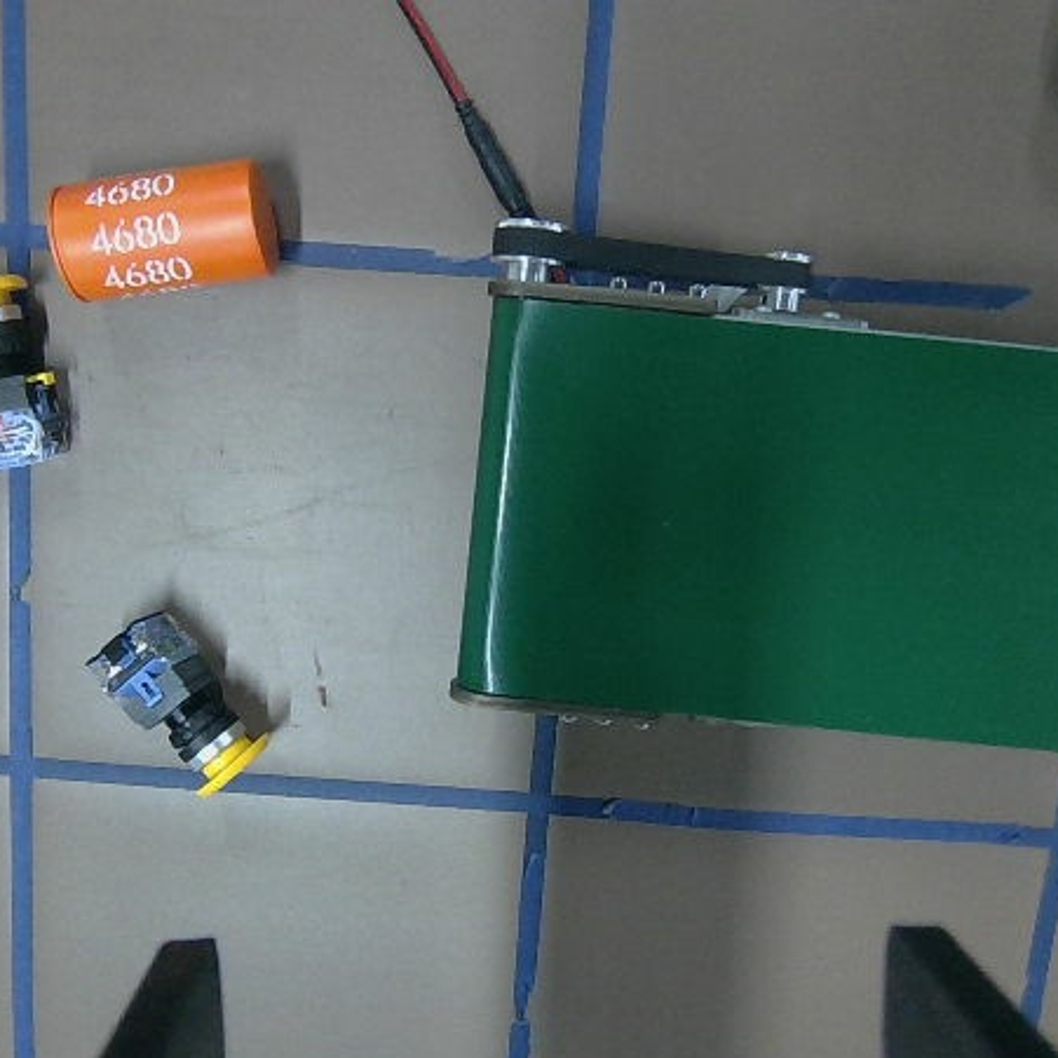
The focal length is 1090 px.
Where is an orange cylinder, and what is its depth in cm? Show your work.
Pixel: (167, 228)
Edges: (53, 245), (274, 214)
Apparent span = √((274 − 53)² + (245 − 214)²) = 223 px
Actual span ≈ 8.6 cm
Depth = focal length × actual span ÷ apparent span = 1090 × 8.6 ÷ 223 = 42.0 cm
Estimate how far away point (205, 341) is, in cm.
46.9
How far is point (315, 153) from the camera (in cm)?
45.3
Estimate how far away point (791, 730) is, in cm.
49.2
